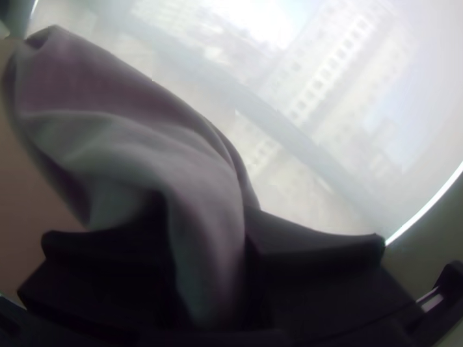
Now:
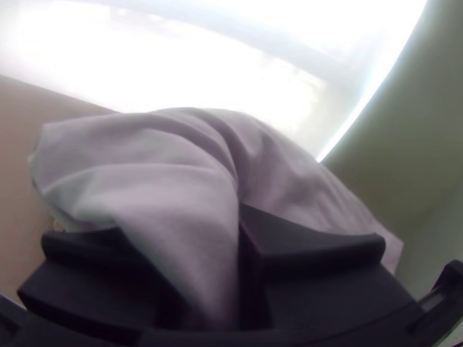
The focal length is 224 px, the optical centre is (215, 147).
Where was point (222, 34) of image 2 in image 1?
[315, 176]
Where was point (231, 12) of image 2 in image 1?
[328, 163]
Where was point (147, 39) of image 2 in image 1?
[257, 157]
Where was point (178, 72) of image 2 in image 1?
[270, 191]
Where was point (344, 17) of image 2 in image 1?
[399, 182]
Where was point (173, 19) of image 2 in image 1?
[285, 151]
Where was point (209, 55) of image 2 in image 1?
[299, 187]
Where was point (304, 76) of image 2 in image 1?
[355, 218]
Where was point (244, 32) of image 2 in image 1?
[331, 180]
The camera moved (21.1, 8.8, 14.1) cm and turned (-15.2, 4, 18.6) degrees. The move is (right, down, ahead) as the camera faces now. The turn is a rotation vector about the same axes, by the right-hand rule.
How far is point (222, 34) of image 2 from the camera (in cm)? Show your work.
Match in image 1: (315, 176)
Lens distortion: too large to triangulate
Depth ~ 44.5 cm
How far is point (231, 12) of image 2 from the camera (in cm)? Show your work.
Match in image 1: (328, 163)
Lens distortion: too large to triangulate
Depth ~ 41.2 cm
